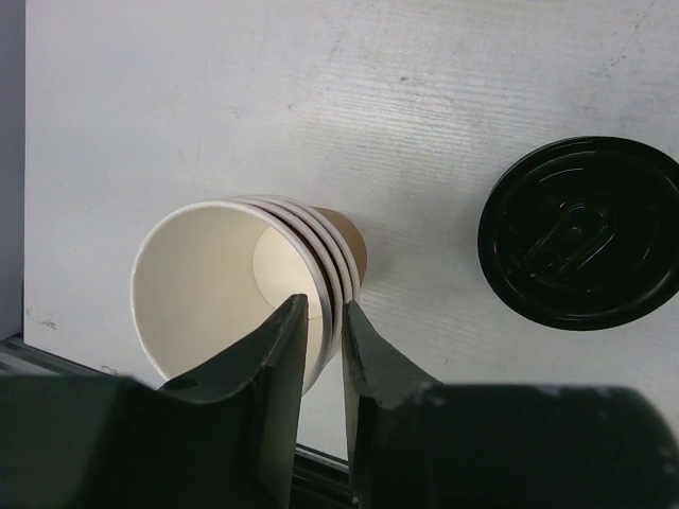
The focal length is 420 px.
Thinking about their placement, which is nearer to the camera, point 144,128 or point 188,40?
point 188,40

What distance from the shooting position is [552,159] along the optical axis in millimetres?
178

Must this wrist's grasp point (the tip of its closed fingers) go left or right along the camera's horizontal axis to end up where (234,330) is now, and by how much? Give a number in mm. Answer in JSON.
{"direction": "left", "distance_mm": 46}

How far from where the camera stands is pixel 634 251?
18.9 centimetres

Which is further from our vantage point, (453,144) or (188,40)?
(188,40)

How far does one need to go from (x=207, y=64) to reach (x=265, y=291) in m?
0.166

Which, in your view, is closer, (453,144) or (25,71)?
(453,144)

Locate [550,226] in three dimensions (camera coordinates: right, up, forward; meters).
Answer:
(0.104, 0.016, 0.204)

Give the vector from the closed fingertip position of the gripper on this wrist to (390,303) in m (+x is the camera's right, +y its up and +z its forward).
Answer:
(0.041, -0.013, 0.130)

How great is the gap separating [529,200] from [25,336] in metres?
0.430

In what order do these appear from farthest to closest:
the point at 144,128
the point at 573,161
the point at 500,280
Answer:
the point at 144,128 → the point at 500,280 → the point at 573,161

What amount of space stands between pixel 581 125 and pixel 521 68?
0.153ft

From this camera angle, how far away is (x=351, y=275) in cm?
18.6

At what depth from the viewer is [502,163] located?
0.245 metres

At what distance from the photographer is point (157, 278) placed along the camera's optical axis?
179 millimetres

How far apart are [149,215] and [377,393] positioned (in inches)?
11.65

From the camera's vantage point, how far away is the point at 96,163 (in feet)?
1.057

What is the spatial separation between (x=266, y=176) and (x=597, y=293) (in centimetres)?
20.7

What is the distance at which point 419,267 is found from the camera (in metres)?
0.269

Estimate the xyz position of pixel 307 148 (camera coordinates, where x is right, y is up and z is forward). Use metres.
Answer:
(-0.020, 0.073, 0.275)

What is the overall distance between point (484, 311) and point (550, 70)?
14.4 centimetres

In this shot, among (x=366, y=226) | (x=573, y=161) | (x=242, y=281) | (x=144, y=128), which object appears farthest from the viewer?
(x=144, y=128)

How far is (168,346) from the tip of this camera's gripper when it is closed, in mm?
78

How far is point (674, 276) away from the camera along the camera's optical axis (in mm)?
180

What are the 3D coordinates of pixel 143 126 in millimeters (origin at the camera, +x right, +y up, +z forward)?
(-142, 98, 305)

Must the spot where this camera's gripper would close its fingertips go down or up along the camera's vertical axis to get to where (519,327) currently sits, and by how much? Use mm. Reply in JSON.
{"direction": "down", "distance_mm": 25}

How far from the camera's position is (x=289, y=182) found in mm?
283
